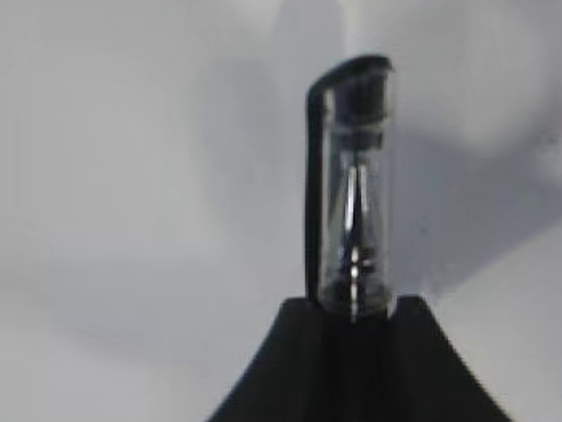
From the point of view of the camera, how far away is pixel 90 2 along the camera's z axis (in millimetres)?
135

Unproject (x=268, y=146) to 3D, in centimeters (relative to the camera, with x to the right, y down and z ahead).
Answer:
(-0.2, -1.1, 13.5)

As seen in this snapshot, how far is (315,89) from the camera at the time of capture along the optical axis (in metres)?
0.13

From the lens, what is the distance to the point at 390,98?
124mm

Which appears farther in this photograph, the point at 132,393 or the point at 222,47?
the point at 132,393

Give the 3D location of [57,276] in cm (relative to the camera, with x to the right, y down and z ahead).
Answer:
(-4.2, 1.2, 15.7)

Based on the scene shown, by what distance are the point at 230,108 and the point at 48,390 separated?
0.07 meters

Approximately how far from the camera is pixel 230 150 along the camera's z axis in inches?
5.39

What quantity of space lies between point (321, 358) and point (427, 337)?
0.55 inches

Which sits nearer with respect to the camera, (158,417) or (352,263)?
(352,263)

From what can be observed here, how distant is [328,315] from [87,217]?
0.06 meters

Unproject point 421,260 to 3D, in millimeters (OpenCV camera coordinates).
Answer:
(24, 9, 134)

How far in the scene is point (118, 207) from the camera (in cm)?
14.8

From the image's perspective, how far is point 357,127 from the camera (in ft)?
0.34

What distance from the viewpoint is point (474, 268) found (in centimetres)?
13.2

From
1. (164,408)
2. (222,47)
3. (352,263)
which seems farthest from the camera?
(164,408)

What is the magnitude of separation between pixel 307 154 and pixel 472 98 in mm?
29

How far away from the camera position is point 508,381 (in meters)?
0.14

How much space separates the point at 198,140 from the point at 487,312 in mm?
58

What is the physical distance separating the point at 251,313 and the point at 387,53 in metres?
0.06

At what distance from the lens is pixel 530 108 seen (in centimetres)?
12.0

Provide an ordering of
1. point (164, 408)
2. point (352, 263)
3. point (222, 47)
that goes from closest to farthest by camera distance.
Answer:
point (352, 263), point (222, 47), point (164, 408)
